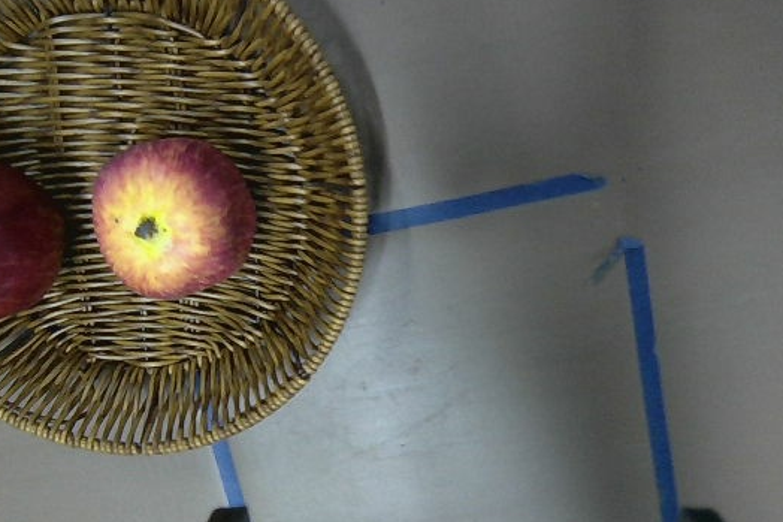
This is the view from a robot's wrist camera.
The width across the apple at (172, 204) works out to 6.7 cm.
